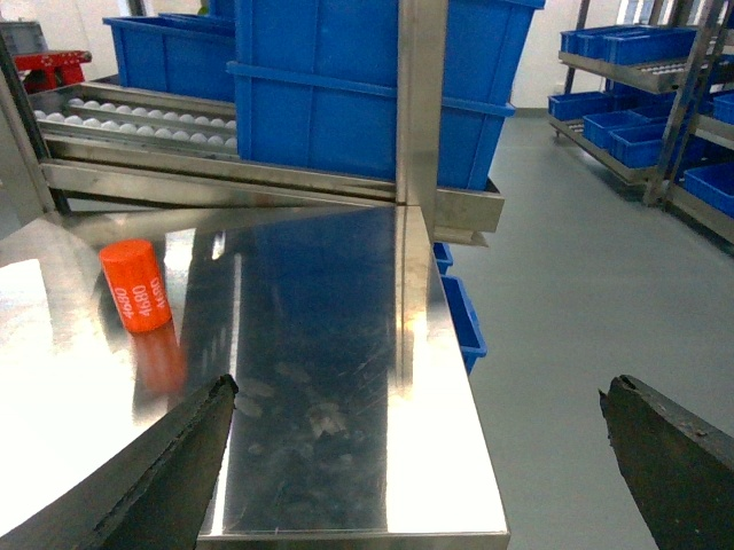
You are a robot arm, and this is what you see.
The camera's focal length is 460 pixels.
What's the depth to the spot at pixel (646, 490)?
Roughly 3.5 inches from the viewpoint.
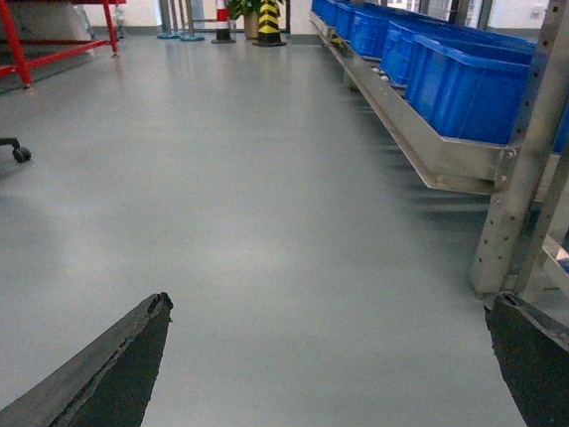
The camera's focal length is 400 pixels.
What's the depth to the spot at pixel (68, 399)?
Roughly 2.7 inches from the viewpoint.
